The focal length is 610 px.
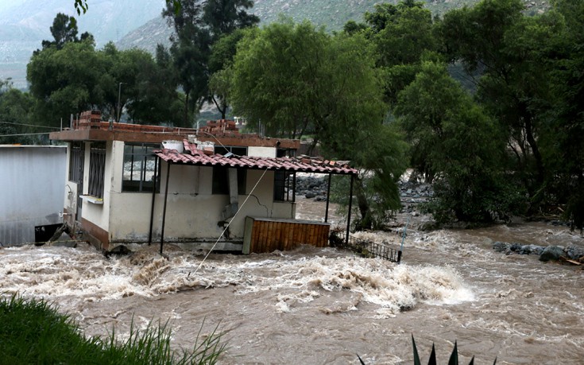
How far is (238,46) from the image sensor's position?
119ft

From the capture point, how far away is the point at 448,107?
27203 millimetres

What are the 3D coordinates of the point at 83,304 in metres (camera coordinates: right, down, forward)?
(-3.90, 2.27, 11.35)

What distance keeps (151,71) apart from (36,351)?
46682 millimetres

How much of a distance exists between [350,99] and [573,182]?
8.74 m

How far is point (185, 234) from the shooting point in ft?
52.2

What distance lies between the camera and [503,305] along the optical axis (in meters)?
12.4

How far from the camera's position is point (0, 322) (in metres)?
6.06

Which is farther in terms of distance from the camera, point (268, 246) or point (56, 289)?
point (268, 246)

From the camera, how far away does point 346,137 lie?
2353 centimetres

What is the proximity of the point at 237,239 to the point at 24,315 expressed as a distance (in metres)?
10.0

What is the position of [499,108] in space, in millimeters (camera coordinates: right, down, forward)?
(9848, -3509, 28922)

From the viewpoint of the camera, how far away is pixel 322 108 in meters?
25.1

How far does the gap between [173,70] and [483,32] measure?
1138 inches

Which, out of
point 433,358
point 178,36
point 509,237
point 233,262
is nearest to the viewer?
point 433,358

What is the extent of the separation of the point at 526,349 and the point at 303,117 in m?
17.6

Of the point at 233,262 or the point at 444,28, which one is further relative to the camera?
the point at 444,28

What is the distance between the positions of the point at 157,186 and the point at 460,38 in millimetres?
21177

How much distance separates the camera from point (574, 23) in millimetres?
24016

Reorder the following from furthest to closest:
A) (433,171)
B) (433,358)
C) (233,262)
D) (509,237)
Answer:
(433,171) → (509,237) → (233,262) → (433,358)

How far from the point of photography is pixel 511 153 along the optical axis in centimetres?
3002

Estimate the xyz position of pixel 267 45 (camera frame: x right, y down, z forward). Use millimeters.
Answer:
(-1077, -5978, 26641)
